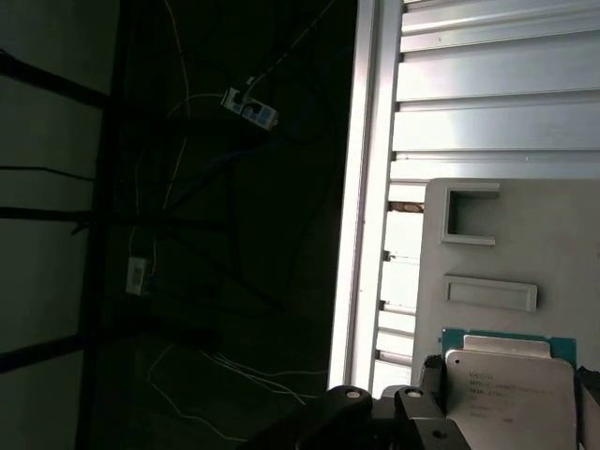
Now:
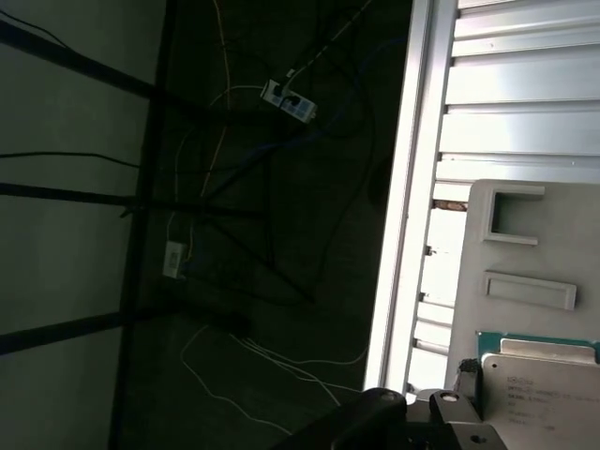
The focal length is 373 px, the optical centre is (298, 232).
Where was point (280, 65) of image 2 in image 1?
[240, 72]
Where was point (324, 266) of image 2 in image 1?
[293, 275]
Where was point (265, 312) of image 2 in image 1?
[235, 325]
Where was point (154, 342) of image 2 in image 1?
[118, 364]
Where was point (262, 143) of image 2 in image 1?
[225, 152]
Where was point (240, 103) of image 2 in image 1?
[200, 112]
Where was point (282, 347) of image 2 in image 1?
[253, 360]
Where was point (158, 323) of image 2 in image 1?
[123, 344]
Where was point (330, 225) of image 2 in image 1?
[297, 233]
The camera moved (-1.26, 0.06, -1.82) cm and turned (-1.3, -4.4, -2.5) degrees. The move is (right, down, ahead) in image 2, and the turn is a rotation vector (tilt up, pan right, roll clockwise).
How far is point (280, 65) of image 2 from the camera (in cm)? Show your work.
Same point in image 1: (240, 72)
Lens distortion: small
Corrected for the turn = (240, 72) rotated by (1.3, 4.4, 2.5) degrees = (276, 61)
Parallax in x = 276 − 280 = -4 px, too small to triangulate
Estimated depth ≈ 106.2 cm
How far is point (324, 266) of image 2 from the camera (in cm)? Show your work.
Same point in image 1: (293, 275)
Lens distortion: small
Corrected for the turn = (293, 275) rotated by (1.3, 4.4, 2.5) degrees = (320, 267)
Parallax in x = 320 − 324 = -4 px, too small to triangulate
Estimated depth ≈ 96.5 cm
